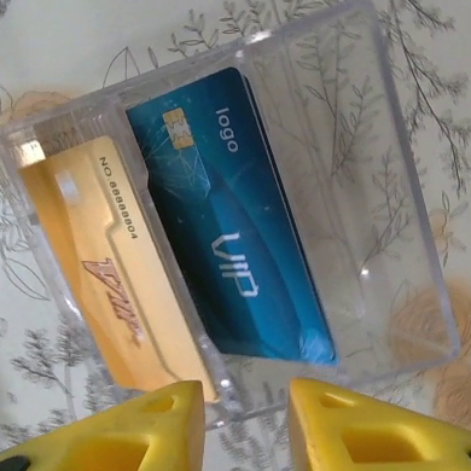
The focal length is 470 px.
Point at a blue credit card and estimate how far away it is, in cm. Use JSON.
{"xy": [217, 192], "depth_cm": 13.6}
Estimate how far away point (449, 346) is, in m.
0.209
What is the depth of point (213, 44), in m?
0.169
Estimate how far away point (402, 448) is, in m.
0.071
